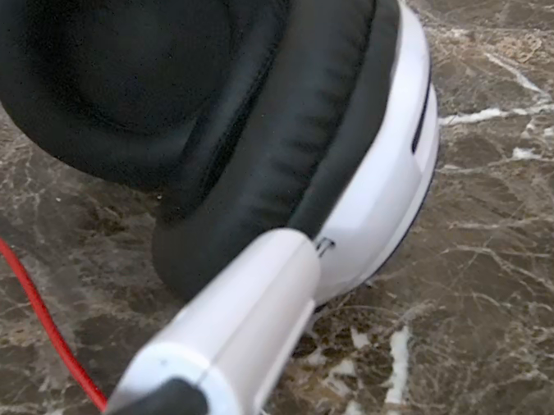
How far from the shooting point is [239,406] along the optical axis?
0.07 meters

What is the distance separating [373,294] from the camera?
188 mm

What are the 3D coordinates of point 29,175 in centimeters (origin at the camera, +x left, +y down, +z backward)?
(9.8, -1.1, -22.9)

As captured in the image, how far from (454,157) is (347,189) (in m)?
0.12

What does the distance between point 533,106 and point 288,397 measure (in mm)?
167

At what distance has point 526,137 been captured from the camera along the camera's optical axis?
0.763 feet

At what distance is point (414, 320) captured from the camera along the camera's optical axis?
182mm

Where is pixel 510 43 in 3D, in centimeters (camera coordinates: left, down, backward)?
(-11.7, -7.5, -27.2)

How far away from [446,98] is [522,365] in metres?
0.12

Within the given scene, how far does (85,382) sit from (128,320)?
0.080ft

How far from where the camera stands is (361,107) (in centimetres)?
12.7

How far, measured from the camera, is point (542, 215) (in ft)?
0.68

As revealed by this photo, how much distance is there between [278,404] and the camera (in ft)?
0.55

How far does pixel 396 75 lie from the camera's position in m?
0.13

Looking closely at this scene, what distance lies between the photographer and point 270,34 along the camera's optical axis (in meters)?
0.14

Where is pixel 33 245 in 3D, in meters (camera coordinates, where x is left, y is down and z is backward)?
(0.088, 0.014, -0.208)

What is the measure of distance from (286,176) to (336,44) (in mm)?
31
